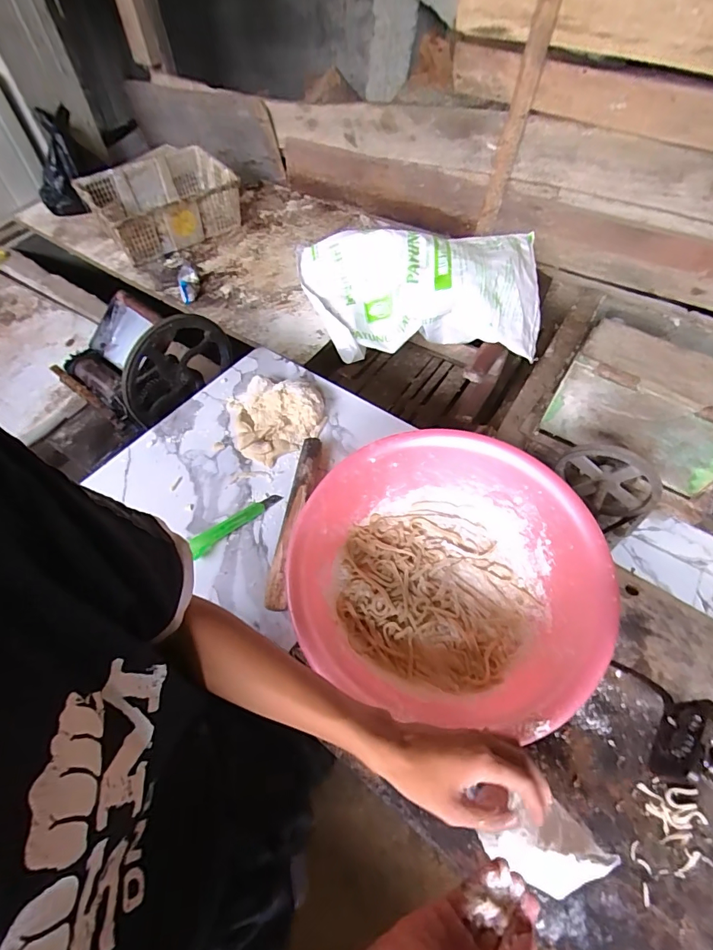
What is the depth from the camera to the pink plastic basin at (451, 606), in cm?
62.3
